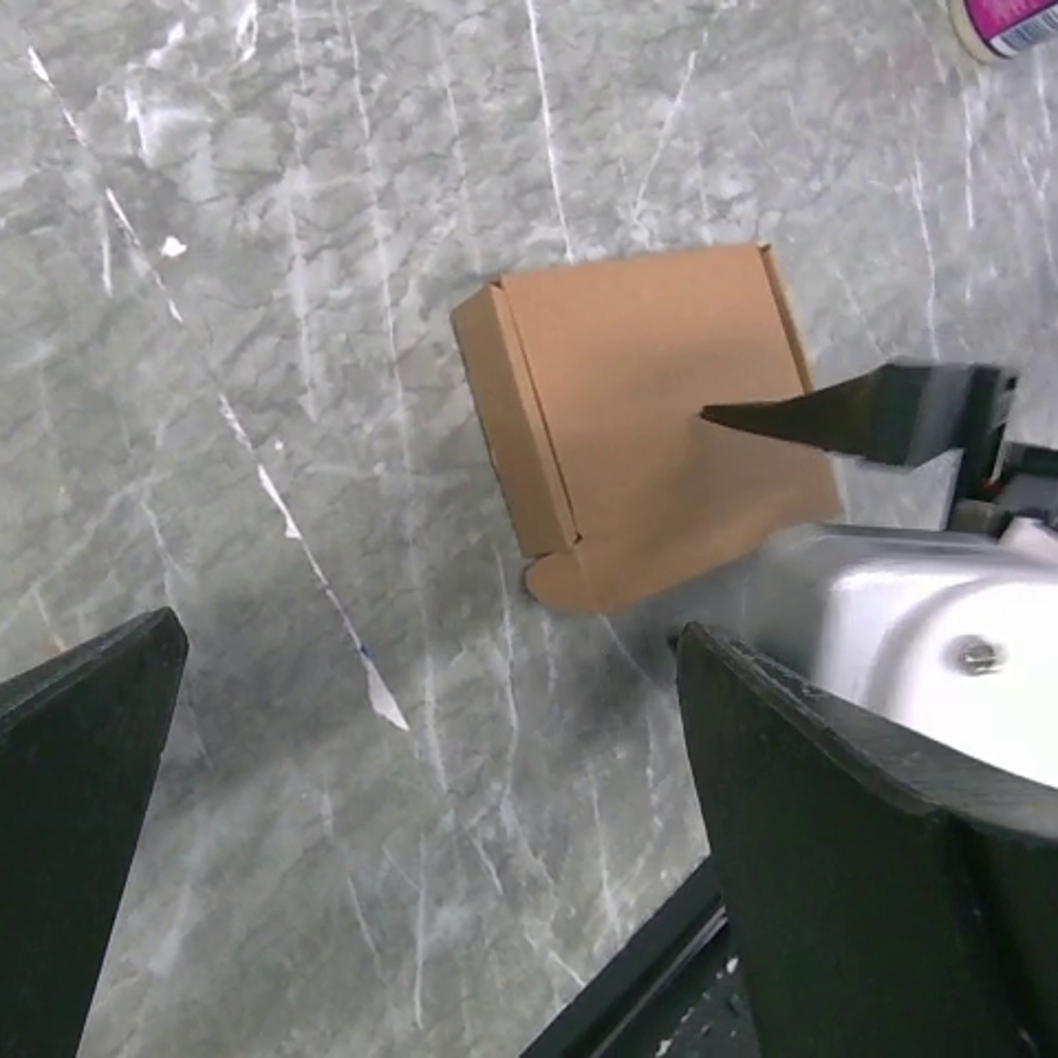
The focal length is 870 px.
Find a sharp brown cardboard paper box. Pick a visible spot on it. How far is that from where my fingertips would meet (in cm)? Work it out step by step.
Where the fingertips would meet: pixel (425, 637), depth ≈ 14.9 cm
Sharp brown cardboard paper box: pixel (598, 362), depth ≈ 27.5 cm
Forward = object depth - fingertip depth = 27.5 - 14.9 = 12.6 cm
Right of the fingertips ≈ 5.0 cm
Down from the fingertips ≈ -7.2 cm
Straight-line distance = √(forward² + right² + down²) = √(12.6² + 5.0² + (-7.2)²) = 15.3 cm
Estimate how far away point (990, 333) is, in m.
0.44
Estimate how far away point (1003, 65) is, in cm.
49.2
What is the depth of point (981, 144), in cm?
46.6
